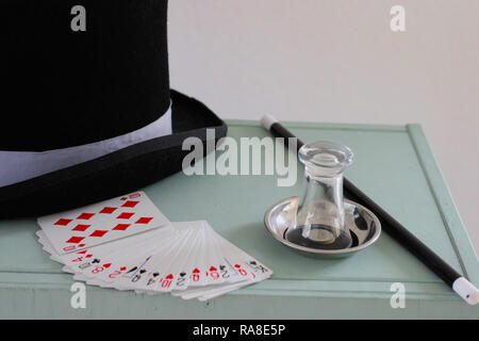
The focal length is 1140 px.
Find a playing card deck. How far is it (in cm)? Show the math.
Pixel: (147, 252)
Edges: (40, 230), (270, 275)
Size in pixels = √((270 − 40)² + (275 − 230)²) = 234 px
Physical size ≈ 16.5 cm
Distance = focal length × physical size / size in pixels = 1140 × 16.5 / 234 = 80.4 cm
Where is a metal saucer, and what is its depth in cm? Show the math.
Pixel: (353, 221)
Edges: (264, 222), (380, 232)
Size in pixels = √((380 − 264)² + (232 − 222)²) = 116 px
Physical size ≈ 8.5 cm
Distance = focal length × physical size / size in pixels = 1140 × 8.5 / 116 = 83.5 cm
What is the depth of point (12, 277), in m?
0.775
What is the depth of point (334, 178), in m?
0.802
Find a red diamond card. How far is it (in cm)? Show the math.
Pixel: (101, 223)
Edges: (45, 233), (159, 210)
Size in pixels = √((159 − 45)² + (233 − 210)²) = 116 px
Physical size ≈ 8.6 cm
Distance = focal length × physical size / size in pixels = 1140 × 8.6 / 116 = 84.5 cm
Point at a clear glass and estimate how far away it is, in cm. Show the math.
Pixel: (321, 197)
Edges: (318, 247), (326, 141)
Size in pixels = √((326 − 318)² + (247 − 141)²) = 106 px
Physical size ≈ 7.6 cm
Distance = focal length × physical size / size in pixels = 1140 × 7.6 / 106 = 81.7 cm
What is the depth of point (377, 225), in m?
0.821
